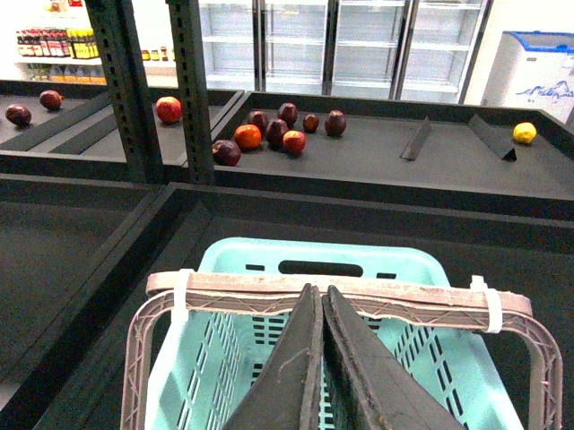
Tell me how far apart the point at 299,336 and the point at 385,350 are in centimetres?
1.8

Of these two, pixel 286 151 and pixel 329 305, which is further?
pixel 286 151

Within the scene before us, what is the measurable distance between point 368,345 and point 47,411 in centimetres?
54.3

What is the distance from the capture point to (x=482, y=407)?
295 mm

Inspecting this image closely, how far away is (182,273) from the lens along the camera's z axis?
0.244 meters

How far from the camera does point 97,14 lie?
659mm

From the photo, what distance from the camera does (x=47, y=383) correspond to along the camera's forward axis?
46.6 cm

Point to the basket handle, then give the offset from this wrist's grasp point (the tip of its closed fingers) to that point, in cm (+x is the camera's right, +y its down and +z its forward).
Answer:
[404, 305], offset (6.7, 3.4, 12.9)

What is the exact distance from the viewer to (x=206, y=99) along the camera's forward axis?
0.760m

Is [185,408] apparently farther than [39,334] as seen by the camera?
No

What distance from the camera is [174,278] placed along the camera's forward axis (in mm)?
244

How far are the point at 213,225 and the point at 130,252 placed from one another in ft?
0.690

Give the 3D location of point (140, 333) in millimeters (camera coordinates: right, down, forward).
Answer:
(-99, 78, 241)

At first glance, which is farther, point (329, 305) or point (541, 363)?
point (541, 363)

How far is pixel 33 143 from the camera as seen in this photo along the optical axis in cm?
121.7

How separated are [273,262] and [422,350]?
0.204 metres

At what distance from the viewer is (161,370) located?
0.290m

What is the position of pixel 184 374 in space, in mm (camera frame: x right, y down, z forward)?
(-92, 141, 321)
